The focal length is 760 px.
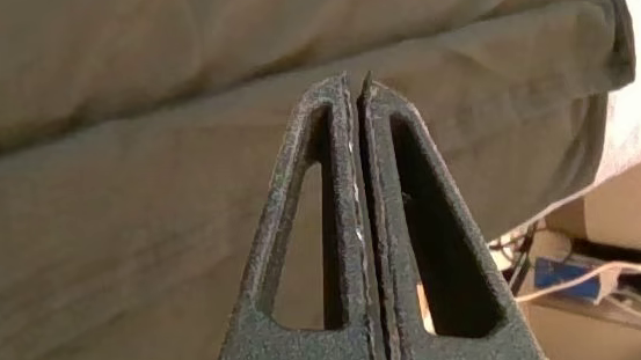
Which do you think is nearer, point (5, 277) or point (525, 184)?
point (5, 277)

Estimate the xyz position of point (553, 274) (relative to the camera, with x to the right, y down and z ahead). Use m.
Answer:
(0.461, 0.187, 1.536)

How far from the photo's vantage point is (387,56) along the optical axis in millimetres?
361

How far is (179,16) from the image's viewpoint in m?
0.280

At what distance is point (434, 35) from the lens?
0.402 meters

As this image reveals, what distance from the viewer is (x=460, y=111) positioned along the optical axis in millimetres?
421

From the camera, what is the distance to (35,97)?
240mm

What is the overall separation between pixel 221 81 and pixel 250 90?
0.041 feet

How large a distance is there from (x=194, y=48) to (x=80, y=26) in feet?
0.167

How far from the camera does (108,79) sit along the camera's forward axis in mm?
262

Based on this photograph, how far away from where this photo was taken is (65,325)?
0.255 metres

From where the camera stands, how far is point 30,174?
0.235m

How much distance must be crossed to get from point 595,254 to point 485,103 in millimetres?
1194

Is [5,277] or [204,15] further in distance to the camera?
[204,15]

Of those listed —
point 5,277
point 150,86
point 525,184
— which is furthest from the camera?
point 525,184

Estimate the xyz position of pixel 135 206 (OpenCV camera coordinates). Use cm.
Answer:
(-6.6, 0.9, 26.9)

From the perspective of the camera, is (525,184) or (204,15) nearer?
(204,15)

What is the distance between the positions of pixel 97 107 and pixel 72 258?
53mm

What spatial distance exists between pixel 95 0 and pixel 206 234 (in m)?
0.101

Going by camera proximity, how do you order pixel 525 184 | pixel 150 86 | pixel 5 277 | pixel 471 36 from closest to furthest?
pixel 5 277, pixel 150 86, pixel 471 36, pixel 525 184

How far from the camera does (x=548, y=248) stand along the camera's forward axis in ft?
5.146

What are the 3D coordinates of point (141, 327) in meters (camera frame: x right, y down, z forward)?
(-0.068, 0.056, 0.288)
